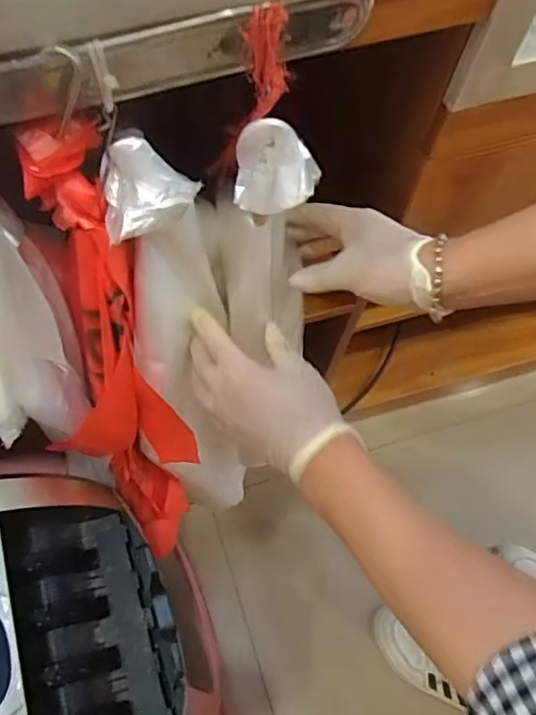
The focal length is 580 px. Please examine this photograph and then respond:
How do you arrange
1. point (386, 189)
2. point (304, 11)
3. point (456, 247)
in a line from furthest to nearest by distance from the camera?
point (386, 189)
point (456, 247)
point (304, 11)

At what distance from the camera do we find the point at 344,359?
101.1 centimetres

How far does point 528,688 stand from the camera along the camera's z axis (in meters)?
0.24

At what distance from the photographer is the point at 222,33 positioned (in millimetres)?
288

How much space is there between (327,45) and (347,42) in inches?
0.47

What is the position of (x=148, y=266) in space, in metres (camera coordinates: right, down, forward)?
(-0.084, -0.062, 0.394)

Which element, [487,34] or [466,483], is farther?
[466,483]

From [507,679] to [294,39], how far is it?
0.32 meters

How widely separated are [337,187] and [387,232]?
0.540ft

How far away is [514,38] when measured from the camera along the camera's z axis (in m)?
0.37

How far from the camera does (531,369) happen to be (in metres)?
1.14

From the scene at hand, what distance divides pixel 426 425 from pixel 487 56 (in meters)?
0.80

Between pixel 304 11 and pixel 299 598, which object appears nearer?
pixel 304 11

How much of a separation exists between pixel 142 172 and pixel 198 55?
0.222 feet

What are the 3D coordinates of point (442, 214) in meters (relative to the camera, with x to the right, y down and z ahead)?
(0.141, -0.118, 0.501)

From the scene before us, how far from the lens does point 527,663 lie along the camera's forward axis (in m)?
0.25

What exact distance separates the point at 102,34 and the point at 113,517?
0.36 metres

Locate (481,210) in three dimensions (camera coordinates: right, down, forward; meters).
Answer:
(0.179, -0.125, 0.521)

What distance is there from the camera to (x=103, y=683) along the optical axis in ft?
1.35

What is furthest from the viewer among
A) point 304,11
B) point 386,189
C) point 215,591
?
point 215,591

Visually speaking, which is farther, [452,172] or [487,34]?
[452,172]

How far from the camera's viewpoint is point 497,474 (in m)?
1.06

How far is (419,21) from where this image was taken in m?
0.33
